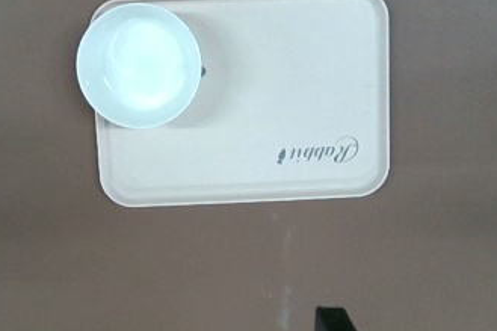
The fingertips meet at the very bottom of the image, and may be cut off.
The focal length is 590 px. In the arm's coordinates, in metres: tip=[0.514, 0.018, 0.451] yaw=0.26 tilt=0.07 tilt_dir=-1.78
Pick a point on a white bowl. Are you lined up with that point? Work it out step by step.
White bowl: at (138, 55)
Going straight down, the gripper lands at: (184, 98)
Error right in the image ≈ -0.047 m
Error up in the image ≈ 0.041 m
Image right, in the arm's axes = (cos(yaw), sin(yaw)) = (cos(0.26), sin(0.26)) = (0.966, 0.257)
Image up, in the arm's axes = (-sin(yaw), cos(yaw)) = (-0.257, 0.966)
Move = error right * image right + error up * image up = -0.047 * (0.966, 0.257) + 0.041 * (-0.257, 0.966) = (-0.056, 0.028) m
New position = tip + move = (0.514, 0.018) + (-0.056, 0.028) = (0.458, 0.046) m
Distance to move = sqrt((-0.056)^2 + 0.028^2) = 0.063 m
Lined up (within 0.02 m)? 0.063 >= 0.02, so no
